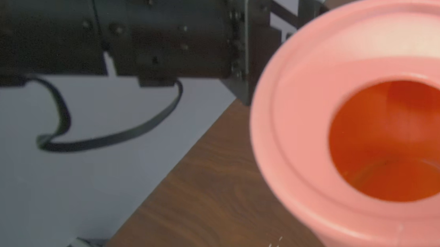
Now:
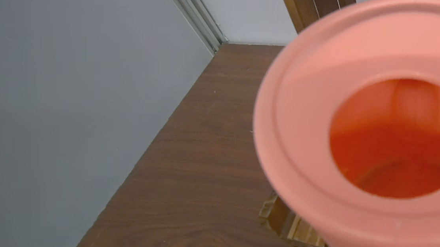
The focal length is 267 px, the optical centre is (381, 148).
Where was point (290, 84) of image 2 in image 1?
moved
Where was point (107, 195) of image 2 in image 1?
hidden
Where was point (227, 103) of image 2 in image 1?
hidden
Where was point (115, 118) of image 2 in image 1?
hidden
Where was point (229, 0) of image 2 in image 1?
out of view
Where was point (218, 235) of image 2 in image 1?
hidden
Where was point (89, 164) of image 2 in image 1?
hidden
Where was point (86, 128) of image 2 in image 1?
hidden
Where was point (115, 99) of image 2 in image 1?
hidden
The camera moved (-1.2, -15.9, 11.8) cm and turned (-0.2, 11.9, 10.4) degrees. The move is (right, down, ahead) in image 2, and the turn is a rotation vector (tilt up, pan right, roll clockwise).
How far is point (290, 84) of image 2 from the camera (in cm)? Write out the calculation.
Match in image 1: it moved, so can't triangulate
Estimated depth ≈ 8.5 cm
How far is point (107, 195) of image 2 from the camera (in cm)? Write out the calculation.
Match in image 1: hidden, so can't triangulate
Estimated depth ≈ 40.7 cm
